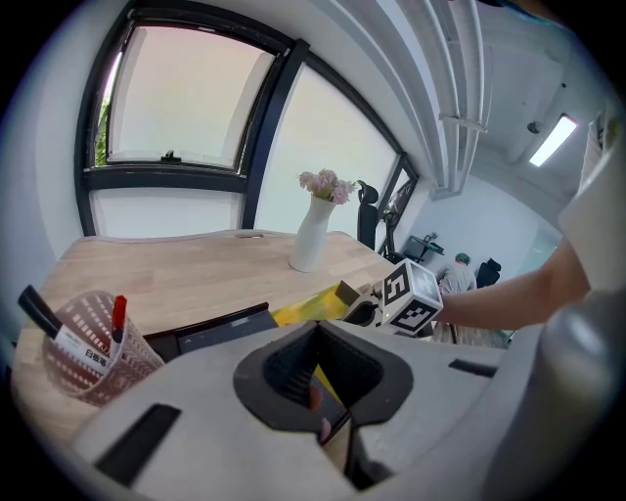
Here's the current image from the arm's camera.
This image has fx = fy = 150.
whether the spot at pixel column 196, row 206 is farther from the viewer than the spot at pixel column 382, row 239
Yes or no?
no
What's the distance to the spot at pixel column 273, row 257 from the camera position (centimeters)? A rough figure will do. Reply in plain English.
It's roughly 50 centimetres from the lens.
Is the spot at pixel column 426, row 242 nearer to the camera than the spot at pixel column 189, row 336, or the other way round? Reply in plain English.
The spot at pixel column 189, row 336 sits closer.
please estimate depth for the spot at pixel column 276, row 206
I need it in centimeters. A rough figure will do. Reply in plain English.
The spot at pixel column 276, row 206 sits about 101 centimetres away.
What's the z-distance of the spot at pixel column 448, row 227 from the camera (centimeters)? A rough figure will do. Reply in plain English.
The camera is 254 centimetres from the spot at pixel column 448, row 227.
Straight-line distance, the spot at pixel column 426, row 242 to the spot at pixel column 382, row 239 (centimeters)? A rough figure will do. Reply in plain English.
Somewhere around 121 centimetres.
